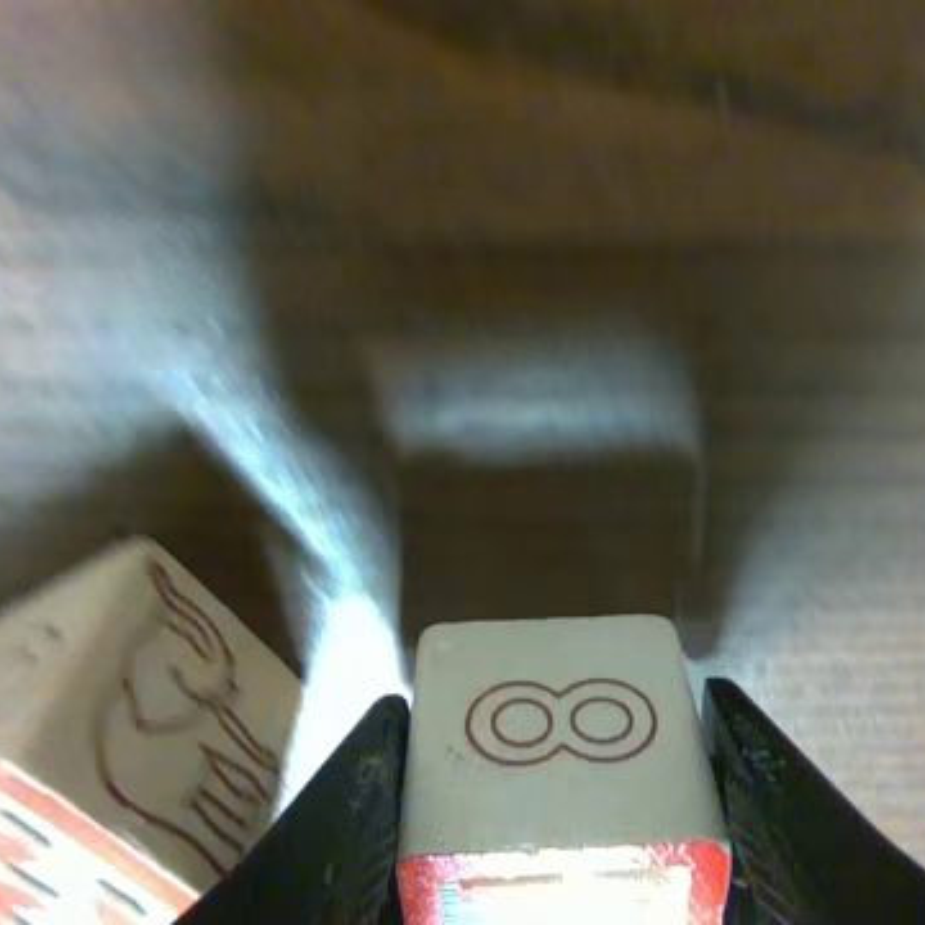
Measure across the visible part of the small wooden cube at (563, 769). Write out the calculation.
Real size ≈ 2.9 cm
Opposite edges: (404, 769), (710, 769)
Size in the image = 710 - 404 = 306 px
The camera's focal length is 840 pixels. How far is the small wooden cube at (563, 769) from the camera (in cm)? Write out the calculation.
Depth = focal length * real size / size in the image = 840 * 2.9 / 306 = 8.0 cm
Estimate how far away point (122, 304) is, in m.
0.077
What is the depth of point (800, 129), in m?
0.072
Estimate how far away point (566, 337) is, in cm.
8.1
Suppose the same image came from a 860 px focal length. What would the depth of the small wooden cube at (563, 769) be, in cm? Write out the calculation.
Depth = focal length * real size / size in the image = 860 * 2.9 / 306 = 8.2 cm
